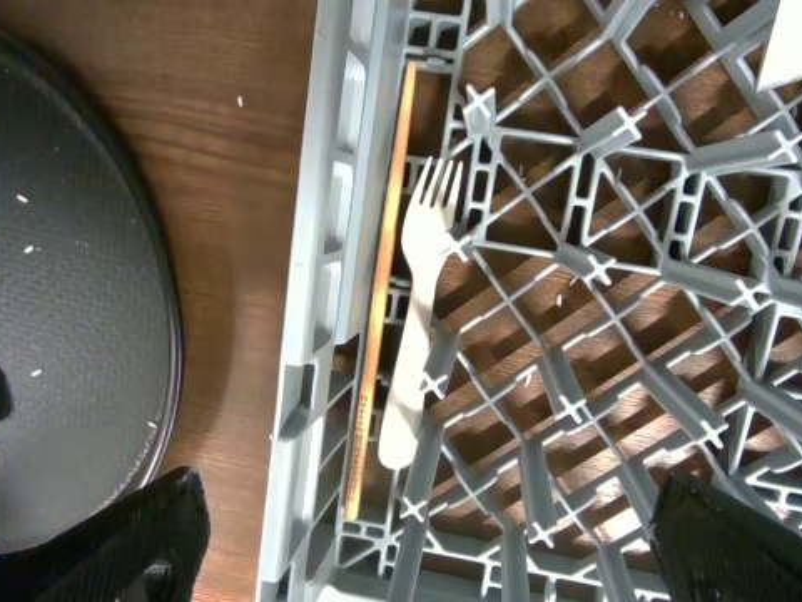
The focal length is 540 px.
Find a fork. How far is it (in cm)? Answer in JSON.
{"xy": [426, 239], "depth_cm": 26.4}
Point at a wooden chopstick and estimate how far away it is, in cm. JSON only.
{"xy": [386, 251], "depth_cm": 27.2}
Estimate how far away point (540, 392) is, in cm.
30.0
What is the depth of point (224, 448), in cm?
32.8
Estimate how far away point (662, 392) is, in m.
0.247
